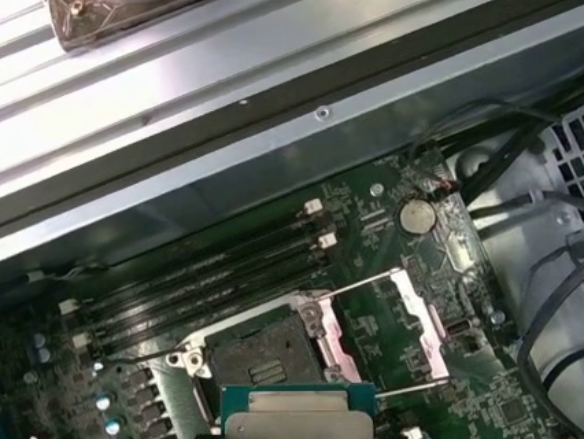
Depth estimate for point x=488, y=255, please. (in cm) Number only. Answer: 33.3
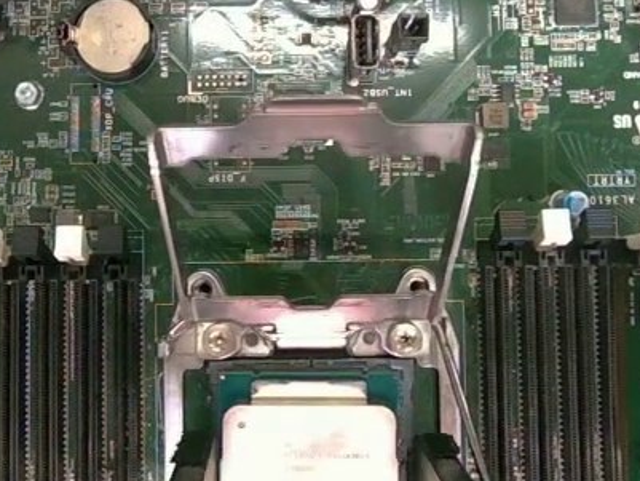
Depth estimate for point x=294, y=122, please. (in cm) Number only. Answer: 16.0
